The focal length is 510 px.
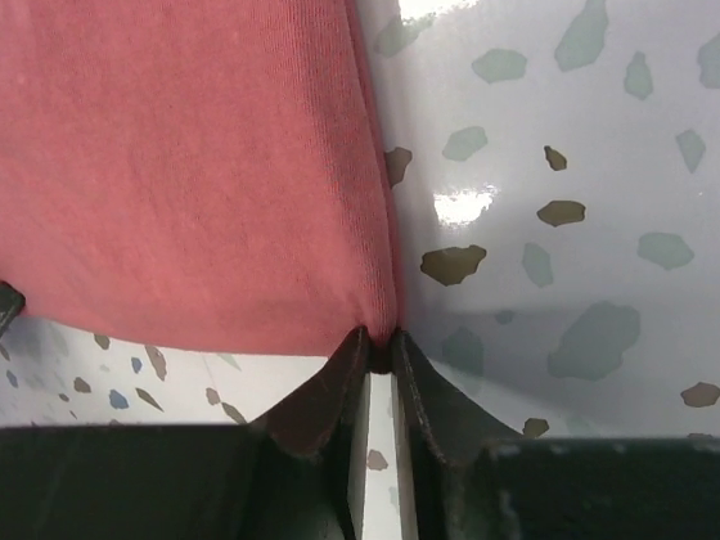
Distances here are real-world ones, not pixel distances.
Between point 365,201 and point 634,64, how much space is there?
0.064 metres

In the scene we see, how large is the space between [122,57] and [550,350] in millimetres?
143

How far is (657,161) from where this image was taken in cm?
9.9

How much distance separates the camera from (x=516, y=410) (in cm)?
14.1

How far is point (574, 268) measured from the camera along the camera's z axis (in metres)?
0.117

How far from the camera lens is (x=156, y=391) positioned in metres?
0.245

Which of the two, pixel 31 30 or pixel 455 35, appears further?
pixel 31 30

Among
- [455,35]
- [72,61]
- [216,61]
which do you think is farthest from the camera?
[72,61]

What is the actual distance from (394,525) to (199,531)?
0.182m

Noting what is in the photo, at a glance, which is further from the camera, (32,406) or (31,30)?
(32,406)

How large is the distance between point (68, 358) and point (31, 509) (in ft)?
0.946

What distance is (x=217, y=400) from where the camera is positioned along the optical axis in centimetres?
22.0

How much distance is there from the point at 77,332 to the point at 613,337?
0.827ft

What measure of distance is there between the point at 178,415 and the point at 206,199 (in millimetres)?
133

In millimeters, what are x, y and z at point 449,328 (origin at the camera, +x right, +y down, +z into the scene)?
(25, 17, 142)

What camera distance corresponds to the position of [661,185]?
0.329 ft

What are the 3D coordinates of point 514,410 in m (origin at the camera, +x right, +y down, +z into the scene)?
(0.044, 0.040, 0.141)

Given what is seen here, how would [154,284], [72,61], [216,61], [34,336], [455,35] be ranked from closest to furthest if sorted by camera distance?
[455,35]
[216,61]
[72,61]
[154,284]
[34,336]

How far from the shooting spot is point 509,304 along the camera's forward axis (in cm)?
12.9

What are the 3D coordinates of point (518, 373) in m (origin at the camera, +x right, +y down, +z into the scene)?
(0.043, 0.028, 0.136)

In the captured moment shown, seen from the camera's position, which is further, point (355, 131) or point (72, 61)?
point (72, 61)

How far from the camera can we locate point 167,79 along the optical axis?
14.3 centimetres

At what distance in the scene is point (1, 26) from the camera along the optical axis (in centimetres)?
16.7
